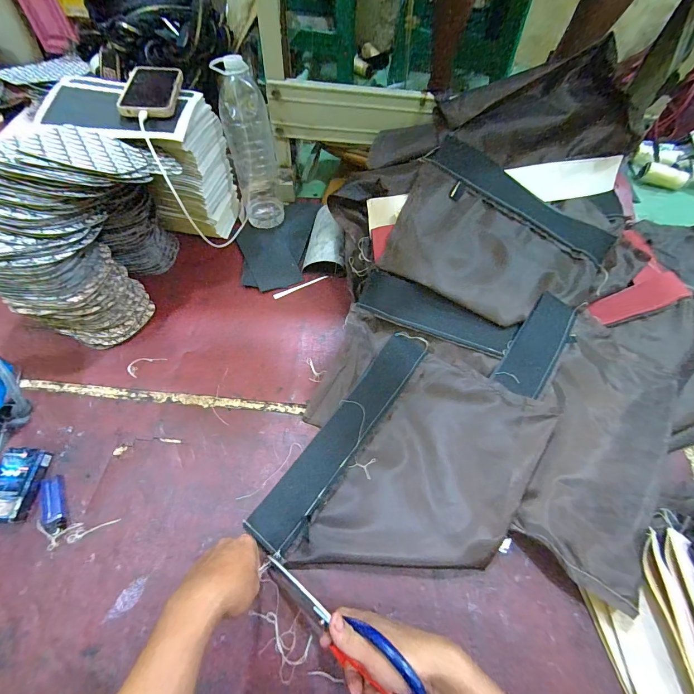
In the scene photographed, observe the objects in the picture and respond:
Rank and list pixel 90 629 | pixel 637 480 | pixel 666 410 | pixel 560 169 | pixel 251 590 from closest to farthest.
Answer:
pixel 251 590
pixel 90 629
pixel 637 480
pixel 666 410
pixel 560 169

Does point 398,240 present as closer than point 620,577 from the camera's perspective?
No

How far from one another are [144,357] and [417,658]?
59.7 centimetres

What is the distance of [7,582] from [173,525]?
0.216 meters

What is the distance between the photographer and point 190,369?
0.613m

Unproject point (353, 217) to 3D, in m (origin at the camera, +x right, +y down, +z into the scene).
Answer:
(0.014, -0.255, 0.661)

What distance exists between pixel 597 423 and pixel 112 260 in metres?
0.909

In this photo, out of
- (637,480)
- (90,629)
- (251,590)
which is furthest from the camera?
(637,480)

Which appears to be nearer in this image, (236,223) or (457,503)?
(457,503)

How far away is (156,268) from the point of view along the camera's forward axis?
0.702 metres

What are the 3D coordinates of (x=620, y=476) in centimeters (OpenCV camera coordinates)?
(43.9, 20.9, 53.9)

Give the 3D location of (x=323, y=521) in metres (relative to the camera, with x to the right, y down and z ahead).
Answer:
(-0.034, 0.253, 0.485)

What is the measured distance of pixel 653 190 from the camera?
3.408 ft

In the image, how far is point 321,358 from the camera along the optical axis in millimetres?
628

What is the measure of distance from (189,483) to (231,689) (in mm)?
251

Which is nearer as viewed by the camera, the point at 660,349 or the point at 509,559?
the point at 509,559

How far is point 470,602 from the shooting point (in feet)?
1.535

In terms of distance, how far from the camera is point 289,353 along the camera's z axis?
0.638 m

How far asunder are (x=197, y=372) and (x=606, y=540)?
69.6cm

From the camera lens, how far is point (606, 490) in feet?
1.712

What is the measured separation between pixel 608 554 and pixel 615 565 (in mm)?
14

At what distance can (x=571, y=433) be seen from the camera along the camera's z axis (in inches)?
23.10

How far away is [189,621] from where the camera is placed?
0.293 m
